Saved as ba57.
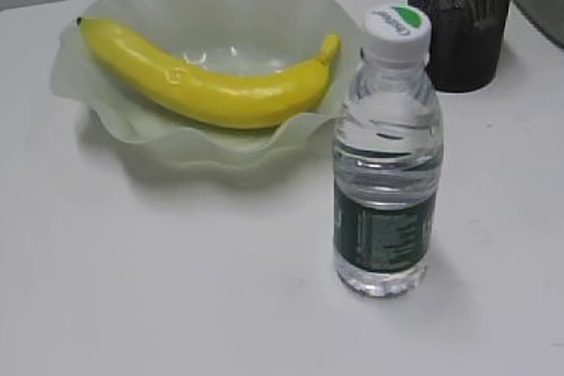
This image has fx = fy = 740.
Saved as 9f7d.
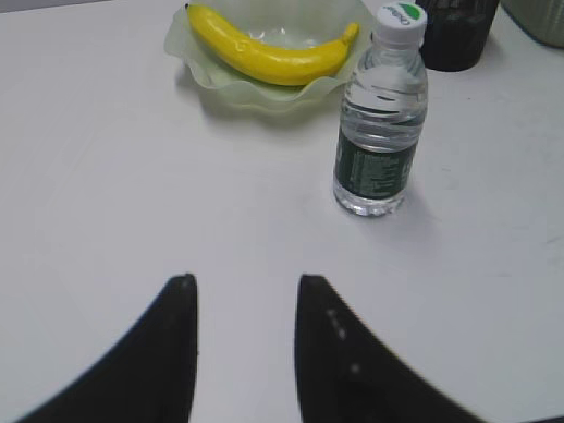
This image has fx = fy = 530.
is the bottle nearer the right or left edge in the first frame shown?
right
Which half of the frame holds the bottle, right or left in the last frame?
right
